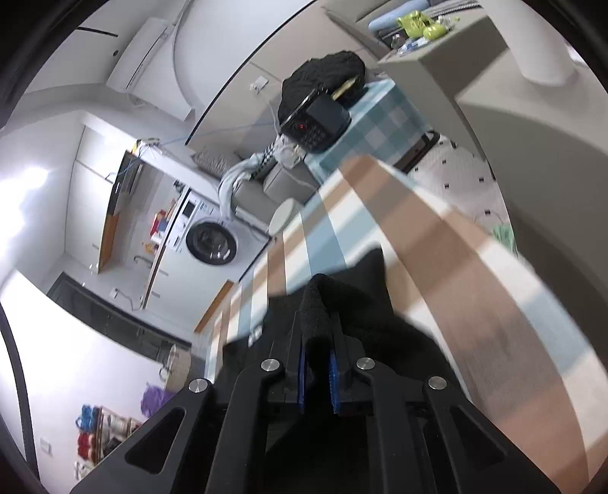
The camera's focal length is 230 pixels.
Depth of pixel column 195, row 353 from the viewer? (in m) Digits only.
2.53

depth of pixel column 160, row 187
(in m) Digits only.
2.22

What distance is pixel column 203, row 363 from the camera at? (in m) Digits only.
1.53

What is the distance between the camera and pixel column 140, row 236? (in m) Digits only.
2.46

Guess how far pixel column 234, row 155 is from the lens. (in m) Digits only.
2.05

Camera distance of pixel column 165, row 132? (in m) Digits only.
1.80

distance pixel column 195, row 353 and pixel column 140, row 236
(in m) Digits only.
1.71

How much distance separates the camera from pixel column 292, row 157? (in m) Digits only.
1.49

